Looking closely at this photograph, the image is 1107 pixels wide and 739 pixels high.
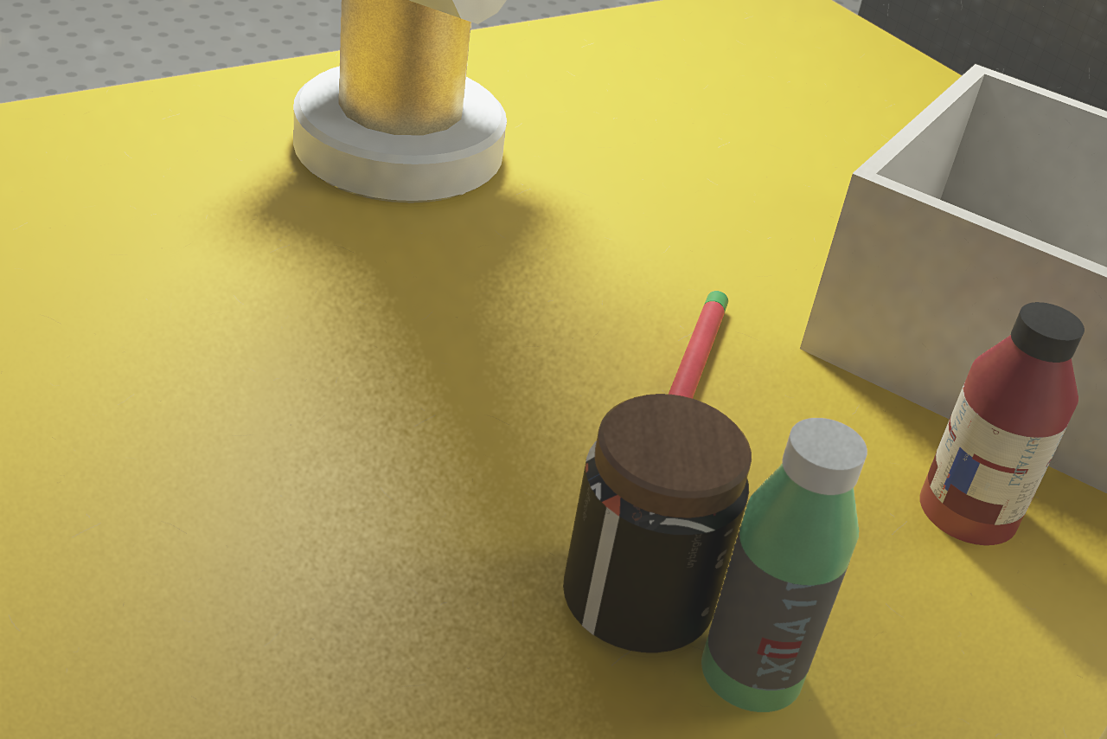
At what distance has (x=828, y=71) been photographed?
1111 mm

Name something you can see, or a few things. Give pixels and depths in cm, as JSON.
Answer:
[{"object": "jar", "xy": [656, 522], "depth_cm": 53.9}, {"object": "marker", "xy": [700, 345], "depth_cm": 75.7}]

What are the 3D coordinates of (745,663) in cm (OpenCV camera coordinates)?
(8.1, 12.4, 55.8)

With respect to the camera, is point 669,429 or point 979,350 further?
point 979,350

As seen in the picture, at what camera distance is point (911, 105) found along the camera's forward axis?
3.541 ft

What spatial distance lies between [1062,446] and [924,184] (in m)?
0.20

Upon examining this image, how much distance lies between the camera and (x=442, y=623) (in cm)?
59.0

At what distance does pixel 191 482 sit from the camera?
639 mm

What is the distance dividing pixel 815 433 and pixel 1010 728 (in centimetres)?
18.2

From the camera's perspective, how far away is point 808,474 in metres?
0.50

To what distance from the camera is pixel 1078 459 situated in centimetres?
72.0

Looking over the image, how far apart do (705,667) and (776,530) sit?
97 millimetres

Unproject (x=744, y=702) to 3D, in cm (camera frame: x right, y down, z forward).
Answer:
(8.2, 14.3, 57.1)

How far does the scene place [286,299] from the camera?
0.77m

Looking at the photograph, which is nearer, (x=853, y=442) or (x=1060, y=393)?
(x=853, y=442)

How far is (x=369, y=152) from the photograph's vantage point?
0.84 metres

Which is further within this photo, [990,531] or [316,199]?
[316,199]

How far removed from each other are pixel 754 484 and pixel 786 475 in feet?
0.58
